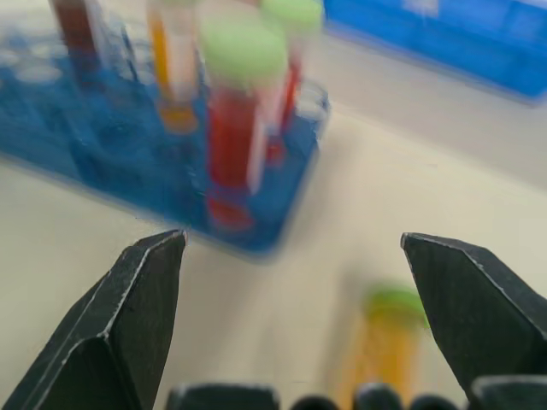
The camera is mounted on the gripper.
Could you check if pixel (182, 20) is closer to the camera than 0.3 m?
Yes.
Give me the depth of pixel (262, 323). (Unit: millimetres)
Around 177 mm.
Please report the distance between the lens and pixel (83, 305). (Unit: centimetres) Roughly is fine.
Around 6 cm.
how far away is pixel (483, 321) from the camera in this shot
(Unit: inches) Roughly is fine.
Around 3 in.
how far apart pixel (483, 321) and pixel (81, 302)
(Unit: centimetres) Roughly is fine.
Around 8 cm.
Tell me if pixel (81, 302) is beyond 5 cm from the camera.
Yes.
